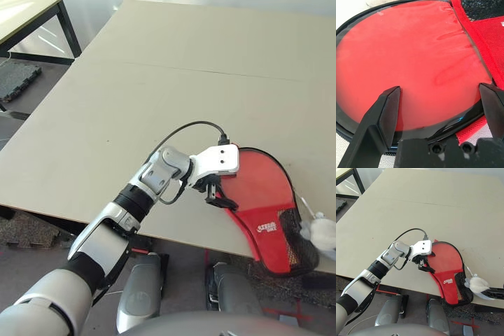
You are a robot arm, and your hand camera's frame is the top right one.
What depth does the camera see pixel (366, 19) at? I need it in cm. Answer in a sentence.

The depth of pixel (366, 19) is 17.8 cm.

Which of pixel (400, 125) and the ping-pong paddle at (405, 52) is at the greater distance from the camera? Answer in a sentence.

As for pixel (400, 125) and the ping-pong paddle at (405, 52), the farther away is the ping-pong paddle at (405, 52).

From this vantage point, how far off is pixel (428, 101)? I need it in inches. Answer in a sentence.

In this image, the depth of pixel (428, 101) is roughly 5.0 in.

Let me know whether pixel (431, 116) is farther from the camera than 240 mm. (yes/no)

no

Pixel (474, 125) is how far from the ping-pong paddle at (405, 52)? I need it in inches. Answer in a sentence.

The ping-pong paddle at (405, 52) and pixel (474, 125) sit about 4.0 in from each other.

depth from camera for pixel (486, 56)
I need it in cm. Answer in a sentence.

The depth of pixel (486, 56) is 14.1 cm.

